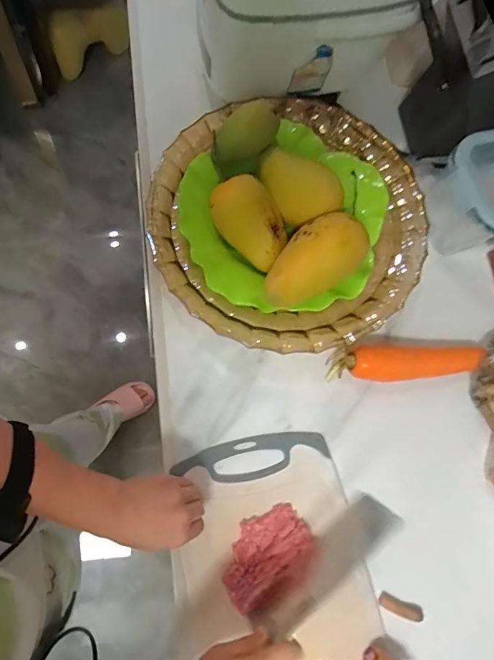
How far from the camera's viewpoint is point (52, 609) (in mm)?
519

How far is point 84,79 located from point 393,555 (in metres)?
1.934

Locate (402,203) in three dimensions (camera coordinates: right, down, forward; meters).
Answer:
(0.196, -0.170, 0.617)

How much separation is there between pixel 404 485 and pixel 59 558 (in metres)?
0.584

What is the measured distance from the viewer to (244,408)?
539mm

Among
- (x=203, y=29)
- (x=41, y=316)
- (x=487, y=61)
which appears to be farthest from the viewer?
(x=41, y=316)

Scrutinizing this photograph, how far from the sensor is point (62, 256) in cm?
150.0

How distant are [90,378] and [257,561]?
3.390 feet

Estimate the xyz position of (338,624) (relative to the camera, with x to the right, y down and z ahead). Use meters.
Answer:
(0.097, 0.342, 0.501)

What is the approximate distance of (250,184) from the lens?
498mm

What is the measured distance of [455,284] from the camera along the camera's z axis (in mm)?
644

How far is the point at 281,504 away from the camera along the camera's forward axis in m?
0.514

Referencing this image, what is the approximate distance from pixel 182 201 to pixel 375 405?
0.363 metres

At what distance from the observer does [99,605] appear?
3.775ft

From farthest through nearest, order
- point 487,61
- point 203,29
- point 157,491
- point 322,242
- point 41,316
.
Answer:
point 41,316, point 203,29, point 487,61, point 322,242, point 157,491

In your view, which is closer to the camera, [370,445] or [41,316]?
[370,445]

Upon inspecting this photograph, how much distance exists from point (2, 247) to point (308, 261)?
4.947ft

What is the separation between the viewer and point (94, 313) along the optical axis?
4.753 ft

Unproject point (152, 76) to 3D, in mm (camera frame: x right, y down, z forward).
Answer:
(-178, -450, 719)

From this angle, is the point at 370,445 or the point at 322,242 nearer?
the point at 322,242

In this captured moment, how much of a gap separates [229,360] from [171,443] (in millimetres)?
132

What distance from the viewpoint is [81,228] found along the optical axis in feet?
4.895

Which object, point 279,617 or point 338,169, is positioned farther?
point 338,169
